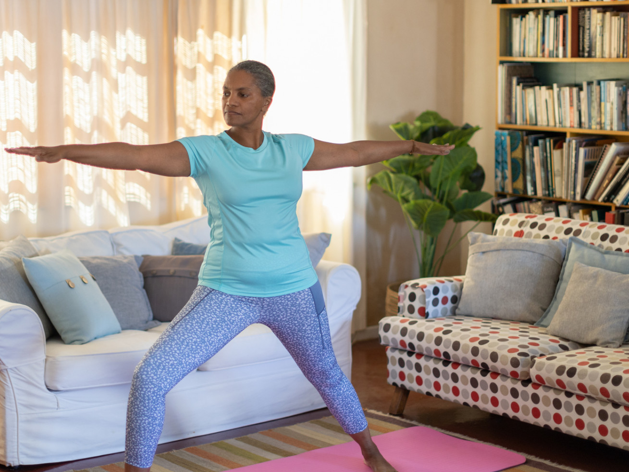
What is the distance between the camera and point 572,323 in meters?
4.04

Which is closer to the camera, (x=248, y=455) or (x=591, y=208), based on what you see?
(x=248, y=455)

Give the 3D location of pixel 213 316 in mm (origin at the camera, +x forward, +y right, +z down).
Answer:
(3049, -313, 247)

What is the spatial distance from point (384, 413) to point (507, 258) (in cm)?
87

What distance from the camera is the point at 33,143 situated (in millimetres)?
4667

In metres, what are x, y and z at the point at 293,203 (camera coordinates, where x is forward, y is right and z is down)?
(3.17, -0.07, -0.10)

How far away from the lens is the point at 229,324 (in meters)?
3.07

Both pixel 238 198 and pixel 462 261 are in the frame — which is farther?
pixel 462 261

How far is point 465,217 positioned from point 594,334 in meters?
1.79

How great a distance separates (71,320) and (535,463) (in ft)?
6.17

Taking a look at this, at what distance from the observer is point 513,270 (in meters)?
4.40

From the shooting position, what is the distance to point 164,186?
16.8 feet

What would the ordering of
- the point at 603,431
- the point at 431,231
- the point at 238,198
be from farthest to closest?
the point at 431,231
the point at 603,431
the point at 238,198

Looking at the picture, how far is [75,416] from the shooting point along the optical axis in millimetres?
3772

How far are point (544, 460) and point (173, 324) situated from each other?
1626 millimetres

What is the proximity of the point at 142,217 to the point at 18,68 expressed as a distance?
982 millimetres

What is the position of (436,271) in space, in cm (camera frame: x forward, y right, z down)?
(627, 76, 22)

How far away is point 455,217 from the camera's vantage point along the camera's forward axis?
18.7 feet

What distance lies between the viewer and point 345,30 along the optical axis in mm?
5651

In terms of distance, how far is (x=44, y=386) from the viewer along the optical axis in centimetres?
369

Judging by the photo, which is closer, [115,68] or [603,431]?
[603,431]

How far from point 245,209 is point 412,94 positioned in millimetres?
3294

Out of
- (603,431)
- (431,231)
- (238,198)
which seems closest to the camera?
(238,198)
